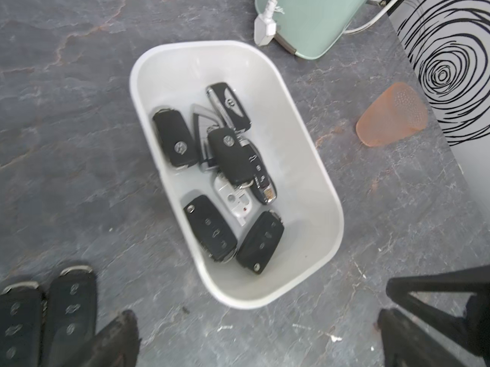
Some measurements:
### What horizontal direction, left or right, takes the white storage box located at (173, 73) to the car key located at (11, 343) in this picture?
left

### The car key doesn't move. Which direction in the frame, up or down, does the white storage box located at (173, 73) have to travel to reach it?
down

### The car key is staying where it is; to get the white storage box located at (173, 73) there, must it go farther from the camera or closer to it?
closer

